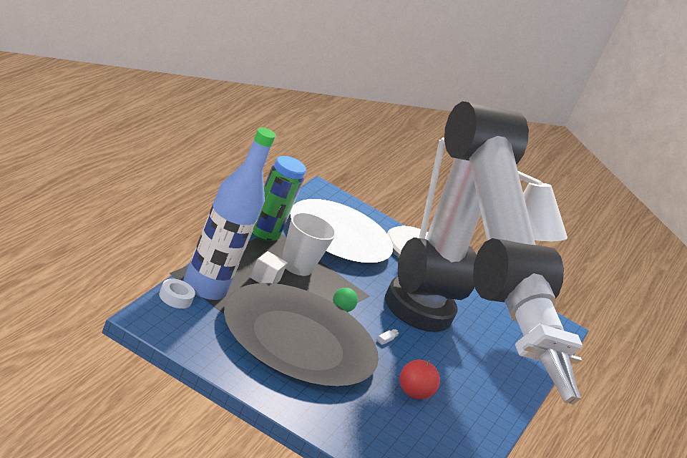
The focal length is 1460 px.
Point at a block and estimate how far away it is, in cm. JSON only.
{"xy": [268, 269], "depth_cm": 247.8}
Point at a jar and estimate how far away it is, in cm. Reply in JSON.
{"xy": [279, 197], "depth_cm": 257.8}
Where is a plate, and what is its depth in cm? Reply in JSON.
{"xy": [300, 334], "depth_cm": 240.0}
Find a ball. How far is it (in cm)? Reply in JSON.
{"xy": [346, 299], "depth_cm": 249.2}
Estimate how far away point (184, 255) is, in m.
4.319
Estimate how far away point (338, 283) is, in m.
2.596
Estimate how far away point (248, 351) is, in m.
2.273
